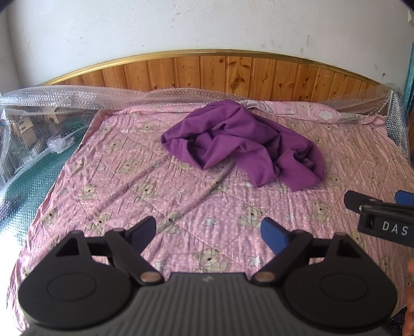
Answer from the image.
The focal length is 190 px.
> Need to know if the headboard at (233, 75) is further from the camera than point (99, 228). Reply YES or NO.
YES.
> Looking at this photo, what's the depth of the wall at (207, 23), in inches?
That's 19.0 inches.
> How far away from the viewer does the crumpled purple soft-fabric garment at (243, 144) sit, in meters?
That's 0.418 meters.
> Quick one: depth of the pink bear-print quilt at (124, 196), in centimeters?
Roughly 44.0 centimeters from the viewpoint.
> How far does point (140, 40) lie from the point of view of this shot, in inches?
Its depth is about 20.0 inches.
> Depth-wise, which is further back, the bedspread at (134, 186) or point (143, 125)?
The farther one is point (143, 125).
